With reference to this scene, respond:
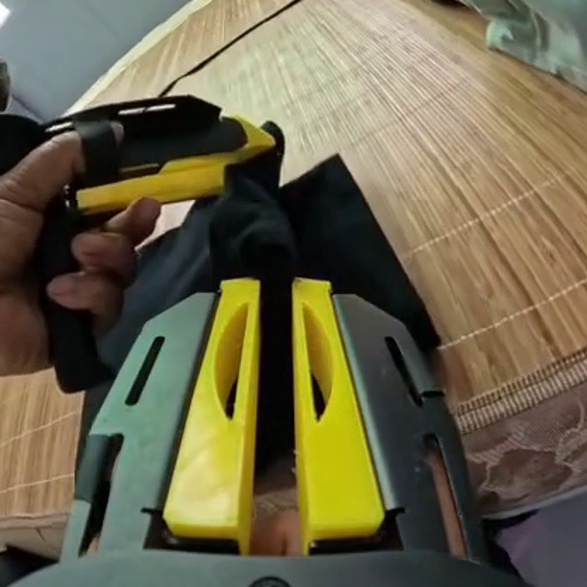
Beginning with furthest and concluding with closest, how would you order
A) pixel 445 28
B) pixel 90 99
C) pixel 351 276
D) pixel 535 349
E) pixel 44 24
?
pixel 44 24 → pixel 90 99 → pixel 445 28 → pixel 351 276 → pixel 535 349

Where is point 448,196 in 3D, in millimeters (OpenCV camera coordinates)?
(142, -89, 341)

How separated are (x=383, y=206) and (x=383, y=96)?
0.637 feet

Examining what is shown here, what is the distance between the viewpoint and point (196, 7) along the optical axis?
5.078 feet

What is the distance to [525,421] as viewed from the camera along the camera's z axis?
0.763ft

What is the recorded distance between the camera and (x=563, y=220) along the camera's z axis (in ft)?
0.877

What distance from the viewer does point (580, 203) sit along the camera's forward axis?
26.3cm

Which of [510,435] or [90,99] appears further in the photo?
[90,99]

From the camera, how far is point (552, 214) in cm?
27.4

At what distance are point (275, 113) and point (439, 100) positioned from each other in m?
0.278

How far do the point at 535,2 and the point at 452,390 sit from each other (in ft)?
1.106

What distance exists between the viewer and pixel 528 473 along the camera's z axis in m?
0.262

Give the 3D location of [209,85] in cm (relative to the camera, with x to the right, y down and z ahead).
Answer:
(-19.3, -49.0, 84.1)

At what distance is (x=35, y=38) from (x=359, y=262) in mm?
3479

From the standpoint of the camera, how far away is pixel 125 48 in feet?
8.256

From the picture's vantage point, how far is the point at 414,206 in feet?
1.169

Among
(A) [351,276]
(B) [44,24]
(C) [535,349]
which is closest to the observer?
(C) [535,349]

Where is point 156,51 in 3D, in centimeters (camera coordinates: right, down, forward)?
(-56.1, -102.1, 141.9)

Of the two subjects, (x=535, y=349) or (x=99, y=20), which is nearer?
(x=535, y=349)

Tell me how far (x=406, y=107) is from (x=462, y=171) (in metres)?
0.141

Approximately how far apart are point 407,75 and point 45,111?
3.446m

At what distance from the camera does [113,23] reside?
2370mm

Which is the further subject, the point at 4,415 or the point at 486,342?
the point at 4,415
